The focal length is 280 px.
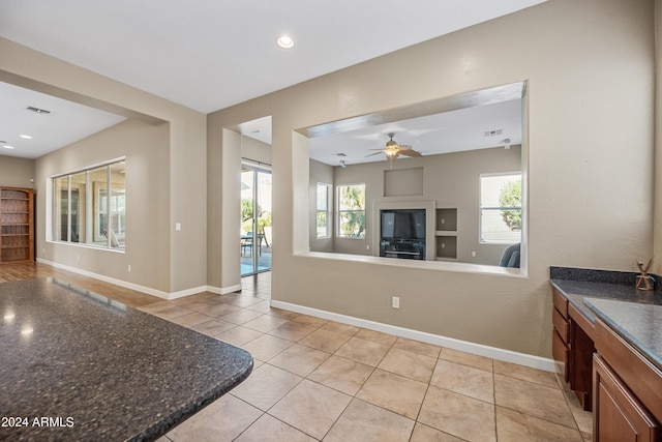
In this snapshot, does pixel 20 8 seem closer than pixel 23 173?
Yes

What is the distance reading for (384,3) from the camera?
2.28 metres

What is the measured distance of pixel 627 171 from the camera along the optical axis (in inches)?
80.3

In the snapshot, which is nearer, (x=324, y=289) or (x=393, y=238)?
(x=324, y=289)

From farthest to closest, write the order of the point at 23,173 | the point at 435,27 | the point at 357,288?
the point at 23,173 → the point at 357,288 → the point at 435,27

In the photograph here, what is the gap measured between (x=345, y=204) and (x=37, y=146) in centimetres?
763

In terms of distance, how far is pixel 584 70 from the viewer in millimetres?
2145

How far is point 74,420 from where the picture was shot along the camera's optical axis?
51 centimetres

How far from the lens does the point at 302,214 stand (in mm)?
3729

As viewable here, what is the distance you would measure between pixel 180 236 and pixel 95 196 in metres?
3.41

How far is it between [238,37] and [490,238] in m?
6.51

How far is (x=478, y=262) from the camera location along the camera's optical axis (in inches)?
265

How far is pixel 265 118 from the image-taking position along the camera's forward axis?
3.94 metres

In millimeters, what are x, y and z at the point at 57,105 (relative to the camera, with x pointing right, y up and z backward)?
(-4129, 1748, -4191)

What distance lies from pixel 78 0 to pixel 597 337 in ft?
13.6

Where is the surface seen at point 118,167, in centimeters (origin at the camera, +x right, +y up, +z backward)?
(-410, 104, -536)

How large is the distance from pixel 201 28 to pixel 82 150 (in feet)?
17.4

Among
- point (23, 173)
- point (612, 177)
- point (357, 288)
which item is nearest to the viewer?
point (612, 177)

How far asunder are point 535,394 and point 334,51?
344 centimetres

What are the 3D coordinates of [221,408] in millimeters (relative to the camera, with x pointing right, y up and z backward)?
(-723, -1240, -1840)

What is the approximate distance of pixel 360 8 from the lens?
7.64 ft

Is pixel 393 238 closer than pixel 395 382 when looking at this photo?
No

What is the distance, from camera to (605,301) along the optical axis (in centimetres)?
144
